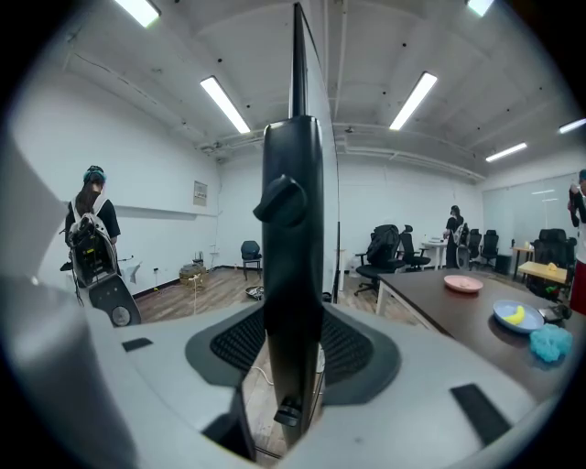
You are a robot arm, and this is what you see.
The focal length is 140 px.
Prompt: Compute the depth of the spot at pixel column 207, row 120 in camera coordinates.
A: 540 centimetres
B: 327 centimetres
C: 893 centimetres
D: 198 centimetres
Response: D

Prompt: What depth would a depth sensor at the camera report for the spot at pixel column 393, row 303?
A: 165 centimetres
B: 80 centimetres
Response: A

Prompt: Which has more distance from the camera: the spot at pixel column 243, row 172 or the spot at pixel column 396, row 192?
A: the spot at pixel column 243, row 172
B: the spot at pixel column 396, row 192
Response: A

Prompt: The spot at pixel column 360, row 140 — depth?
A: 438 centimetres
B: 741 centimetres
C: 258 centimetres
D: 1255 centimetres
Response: C

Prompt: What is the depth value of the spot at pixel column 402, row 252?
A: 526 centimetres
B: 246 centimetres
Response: B

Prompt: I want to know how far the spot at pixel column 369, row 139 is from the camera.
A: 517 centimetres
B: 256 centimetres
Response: B

